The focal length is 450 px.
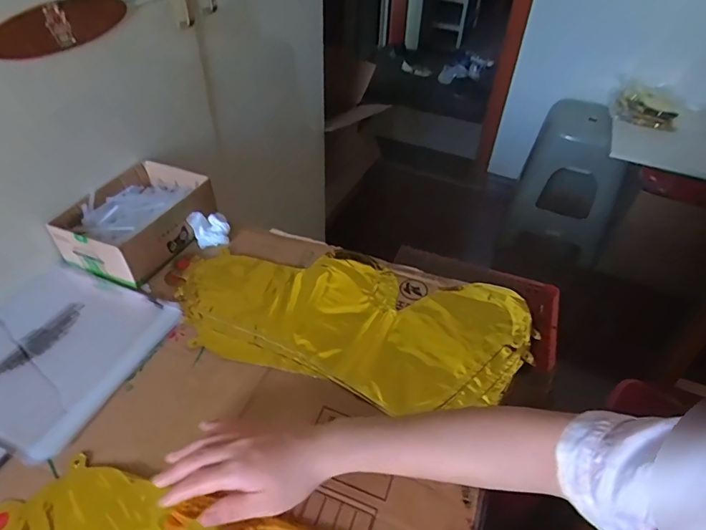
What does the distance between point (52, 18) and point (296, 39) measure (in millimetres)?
742

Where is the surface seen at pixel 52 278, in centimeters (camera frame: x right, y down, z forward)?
(-41.0, 1.9, 61.6)

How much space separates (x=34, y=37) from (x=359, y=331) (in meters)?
0.499

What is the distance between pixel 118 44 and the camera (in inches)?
24.47

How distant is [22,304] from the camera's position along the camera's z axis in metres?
0.593

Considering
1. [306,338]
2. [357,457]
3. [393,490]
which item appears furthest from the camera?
[306,338]

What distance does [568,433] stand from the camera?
1.208ft

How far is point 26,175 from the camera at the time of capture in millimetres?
594

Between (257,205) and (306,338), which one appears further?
(257,205)

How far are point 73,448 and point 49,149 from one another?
393mm

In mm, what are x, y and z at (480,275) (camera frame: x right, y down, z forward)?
(307, 25, 1083)

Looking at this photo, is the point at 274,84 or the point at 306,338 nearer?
the point at 306,338

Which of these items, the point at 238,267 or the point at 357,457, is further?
the point at 238,267

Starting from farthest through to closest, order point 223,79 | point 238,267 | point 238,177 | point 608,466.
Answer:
point 238,177, point 223,79, point 238,267, point 608,466

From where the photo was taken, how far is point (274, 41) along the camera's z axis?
1168 millimetres

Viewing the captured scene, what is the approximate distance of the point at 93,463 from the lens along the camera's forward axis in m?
0.429

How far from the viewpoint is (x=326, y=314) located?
0.567 metres

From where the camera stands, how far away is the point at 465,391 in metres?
0.511

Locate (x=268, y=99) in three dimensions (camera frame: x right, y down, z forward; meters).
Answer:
(-0.239, -0.471, 1.282)

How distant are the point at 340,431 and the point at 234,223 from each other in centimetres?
118.3

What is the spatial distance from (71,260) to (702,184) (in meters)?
2.120

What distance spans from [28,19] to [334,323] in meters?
0.479

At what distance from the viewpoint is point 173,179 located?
0.717 metres
